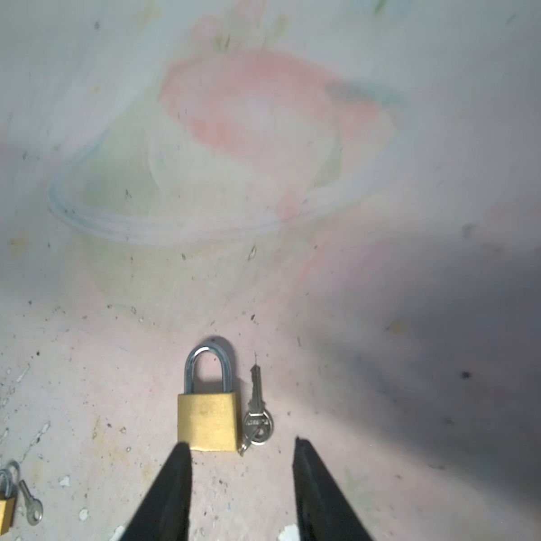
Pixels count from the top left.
Operator: which way from the gripper is the key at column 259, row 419 in the image, left or right?
Robot: right
Operator: Which way should the gripper move sideways to line up with the brass padlock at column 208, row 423, left or right?
Robot: left
